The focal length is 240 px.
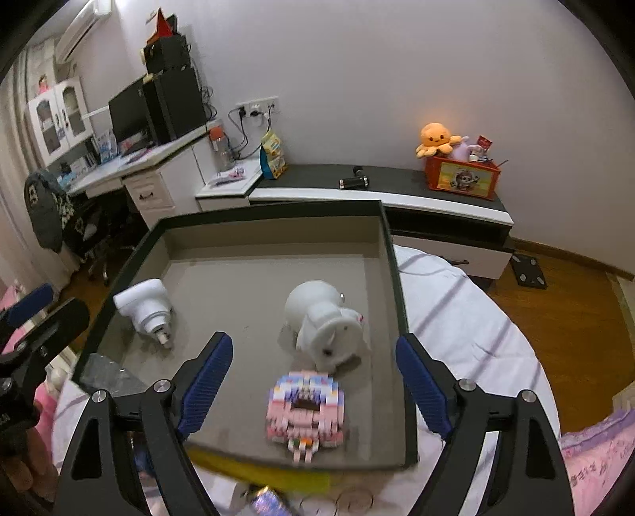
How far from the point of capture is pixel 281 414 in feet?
0.46

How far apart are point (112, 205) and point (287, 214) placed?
1830 mm

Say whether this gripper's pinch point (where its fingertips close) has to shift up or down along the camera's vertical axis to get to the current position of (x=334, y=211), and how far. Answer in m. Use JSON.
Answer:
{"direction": "up", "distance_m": 0.101}

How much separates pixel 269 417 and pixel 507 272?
1458 millimetres

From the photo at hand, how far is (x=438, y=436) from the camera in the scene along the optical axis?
131 millimetres

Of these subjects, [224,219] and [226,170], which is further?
[226,170]

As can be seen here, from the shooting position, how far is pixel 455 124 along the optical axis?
846 millimetres

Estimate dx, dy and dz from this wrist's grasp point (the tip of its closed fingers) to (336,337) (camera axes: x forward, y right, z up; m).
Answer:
(0.028, 0.014, -0.007)

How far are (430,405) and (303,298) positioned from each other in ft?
0.40

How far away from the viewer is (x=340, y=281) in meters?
0.24

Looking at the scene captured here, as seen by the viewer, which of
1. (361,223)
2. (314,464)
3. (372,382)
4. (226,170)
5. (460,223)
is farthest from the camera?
(226,170)

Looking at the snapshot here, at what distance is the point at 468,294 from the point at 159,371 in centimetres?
31.3

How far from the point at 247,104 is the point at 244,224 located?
1.14 metres

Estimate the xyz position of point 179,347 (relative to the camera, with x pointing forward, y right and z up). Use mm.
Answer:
(205, -129, -73)

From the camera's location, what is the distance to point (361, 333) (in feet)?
0.52

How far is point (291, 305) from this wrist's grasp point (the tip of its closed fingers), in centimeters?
6.0

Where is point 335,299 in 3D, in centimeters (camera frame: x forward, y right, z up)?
(18.0, 1.7, -2.0)

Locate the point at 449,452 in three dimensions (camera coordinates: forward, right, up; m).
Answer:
(0.043, 0.036, -0.047)

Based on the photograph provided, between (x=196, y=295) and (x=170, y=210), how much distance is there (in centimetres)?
95.1

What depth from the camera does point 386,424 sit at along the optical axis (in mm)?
145

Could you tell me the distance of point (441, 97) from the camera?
77.9cm

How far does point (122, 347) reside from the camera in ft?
0.65

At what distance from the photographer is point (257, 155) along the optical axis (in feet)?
4.05

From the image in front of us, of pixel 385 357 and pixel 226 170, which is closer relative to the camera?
pixel 385 357

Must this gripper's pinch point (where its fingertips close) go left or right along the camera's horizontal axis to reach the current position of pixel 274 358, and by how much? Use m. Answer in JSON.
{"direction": "left", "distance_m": 0.033}

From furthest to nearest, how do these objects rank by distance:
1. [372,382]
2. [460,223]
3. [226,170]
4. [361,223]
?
[226,170] > [460,223] > [361,223] > [372,382]
